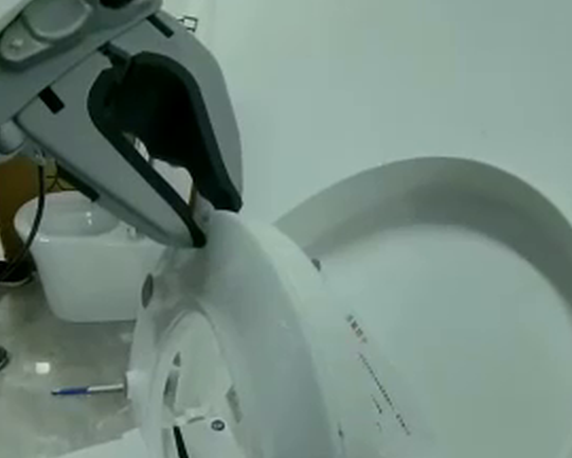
- camera-to-point (469, 450) distance (millimeters): 170
- Euclidean distance point (397, 433) to the lid @ (568, 293) (millimeters): 176
- farther object (point (113, 274) | point (424, 304)): point (113, 274)
- point (405, 406)–point (437, 393) distance (millimeters): 32
